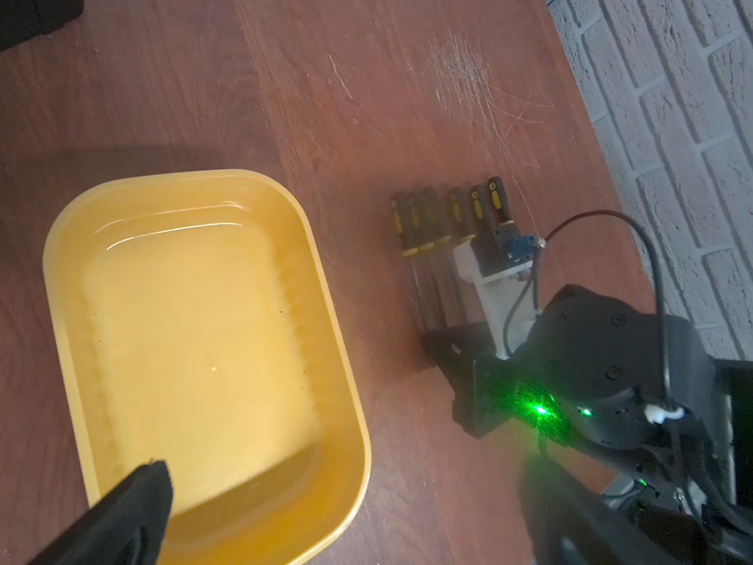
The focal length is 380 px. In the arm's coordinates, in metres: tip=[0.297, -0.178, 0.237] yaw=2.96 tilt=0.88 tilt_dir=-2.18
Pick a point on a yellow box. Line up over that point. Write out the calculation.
Yellow box: pixel (205, 362)
Where the gripper would land: (215, 417)
Error right in the image ~ -0.011 m
Error up in the image ~ 0.038 m
Image right, in the arm's axes = (cos(yaw), sin(yaw)) = (cos(2.96), sin(2.96)) = (-0.984, 0.181)
Image up, in the arm's axes = (-sin(yaw), cos(yaw)) = (-0.181, -0.984)
Move = error right * image right + error up * image up = -0.011 * (-0.984, 0.181) + 0.038 * (-0.181, -0.984) = (0.004, -0.039) m
New position = tip + move = (0.297, -0.178) + (0.004, -0.039) = (0.301, -0.217) m
Length of the move = sqrt(0.004**2 + (-0.039)**2) = 0.039 m
Lined up to begin with (within 0.02 m)? 0.039 >= 0.02, so no
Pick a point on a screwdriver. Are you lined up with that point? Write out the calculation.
Screwdriver: pixel (407, 236)
Where the gripper would land: (215, 417)
Error right in the image ~ 0.187 m
Error up in the image ~ 0.168 m
Image right, in the arm's axes = (cos(yaw), sin(yaw)) = (cos(2.96), sin(2.96)) = (-0.984, 0.181)
Image up, in the arm's axes = (-sin(yaw), cos(yaw)) = (-0.181, -0.984)
Move = error right * image right + error up * image up = 0.187 * (-0.984, 0.181) + 0.168 * (-0.181, -0.984) = (-0.214, -0.131) m
New position = tip + move = (0.297, -0.178) + (-0.214, -0.131) = (0.083, -0.309) m
Length of the move = sqrt((-0.214)**2 + (-0.131)**2) = 0.251 m
Lined up (within 0.02 m)? 0.251 >= 0.02, so no
